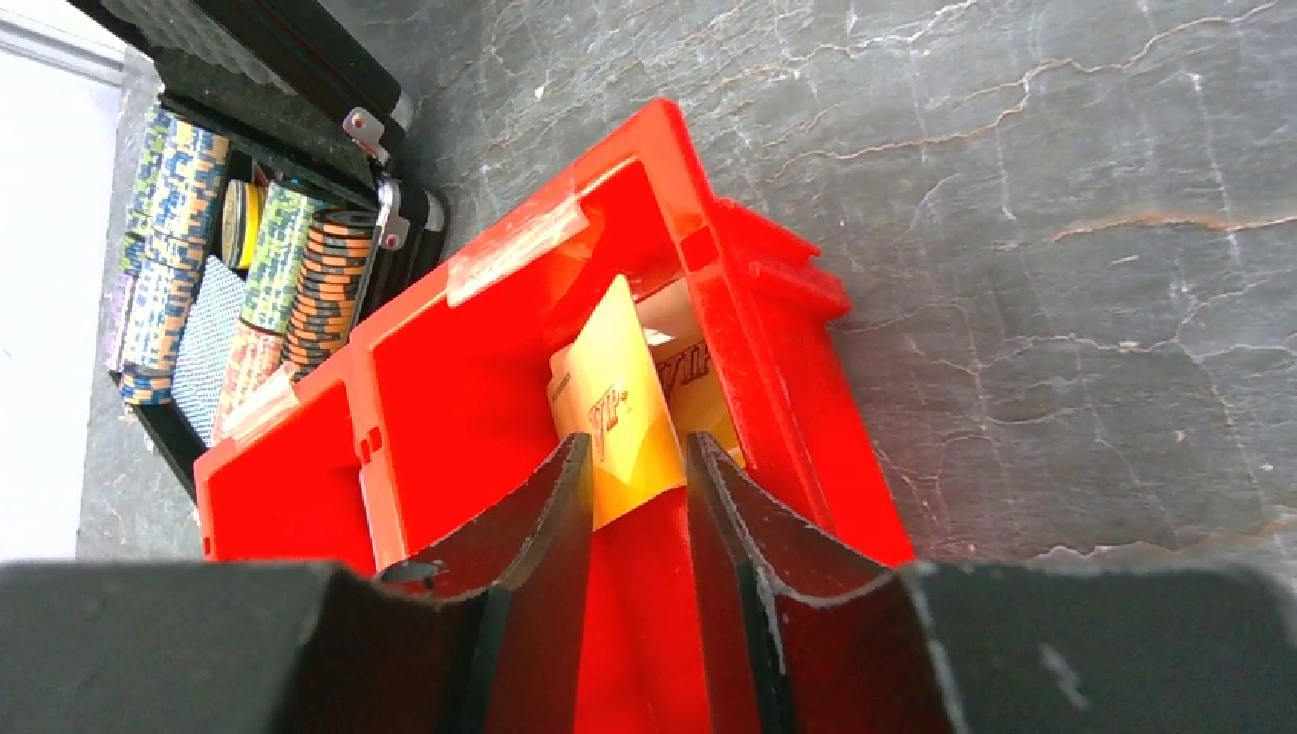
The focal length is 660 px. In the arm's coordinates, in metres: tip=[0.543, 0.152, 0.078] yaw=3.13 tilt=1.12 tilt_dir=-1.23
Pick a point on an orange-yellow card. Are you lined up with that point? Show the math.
Orange-yellow card: pixel (620, 407)
Where the gripper would land if lowered vertically: (665, 445)
Gap right in the image ≈ -0.016 m
Gap up in the image ≈ 0.010 m
Image right, in the arm's axes = (cos(yaw), sin(yaw)) = (cos(3.13), sin(3.13)) = (-1.000, 0.012)
Image up, in the arm's axes = (-sin(yaw), cos(yaw)) = (-0.012, -1.000)
Move = gap right × image right + gap up × image up = -0.016 × (-1.000, 0.012) + 0.010 × (-0.012, -1.000) = (0.016, -0.010) m
New position = tip + move = (0.543, 0.152) + (0.016, -0.010) = (0.559, 0.142) m
Length of the move = √(0.016² + (-0.010)²) = 0.019 m
Lined up (within 0.02 m)? 0.019 < 0.02, so yes
